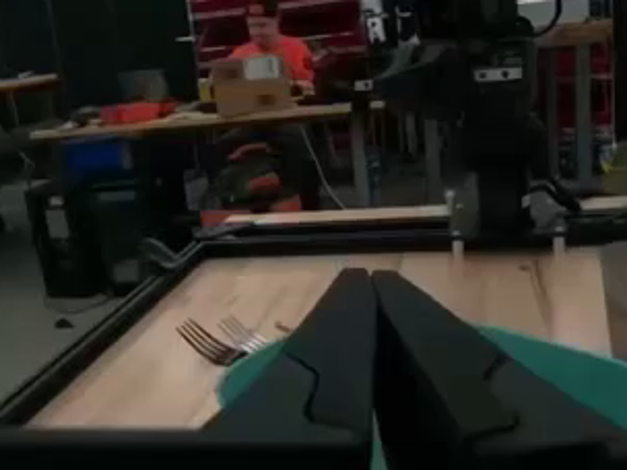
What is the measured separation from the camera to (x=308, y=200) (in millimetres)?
3138

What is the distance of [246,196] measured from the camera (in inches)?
112.74

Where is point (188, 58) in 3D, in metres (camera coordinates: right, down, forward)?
(-0.883, -1.247, 4.656)

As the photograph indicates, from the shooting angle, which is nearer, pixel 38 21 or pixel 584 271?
pixel 584 271

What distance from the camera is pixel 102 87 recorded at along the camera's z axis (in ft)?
15.031

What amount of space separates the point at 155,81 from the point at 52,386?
3111 mm

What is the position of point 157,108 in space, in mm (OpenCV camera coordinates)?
(-773, -631, 3285)

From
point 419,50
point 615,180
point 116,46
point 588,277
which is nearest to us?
point 419,50

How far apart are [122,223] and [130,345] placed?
2.569m

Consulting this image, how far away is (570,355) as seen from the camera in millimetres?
364

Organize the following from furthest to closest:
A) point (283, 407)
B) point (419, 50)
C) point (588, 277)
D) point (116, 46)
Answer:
point (116, 46), point (588, 277), point (419, 50), point (283, 407)

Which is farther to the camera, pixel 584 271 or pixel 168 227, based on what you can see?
pixel 168 227

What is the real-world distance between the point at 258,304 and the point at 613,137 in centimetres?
354.2

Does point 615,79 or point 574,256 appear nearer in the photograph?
point 574,256

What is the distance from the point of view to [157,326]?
65.9 cm

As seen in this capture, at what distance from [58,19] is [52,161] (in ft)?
5.262

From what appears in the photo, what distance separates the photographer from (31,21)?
458.9cm

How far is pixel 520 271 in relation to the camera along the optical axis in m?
0.674

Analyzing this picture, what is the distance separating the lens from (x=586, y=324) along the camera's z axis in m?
0.555

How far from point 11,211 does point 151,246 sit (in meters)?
4.261

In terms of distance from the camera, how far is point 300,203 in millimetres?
2983

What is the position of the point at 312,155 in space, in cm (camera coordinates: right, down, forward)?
(-0.6, -37.6, 313.5)

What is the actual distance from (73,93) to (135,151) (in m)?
1.568
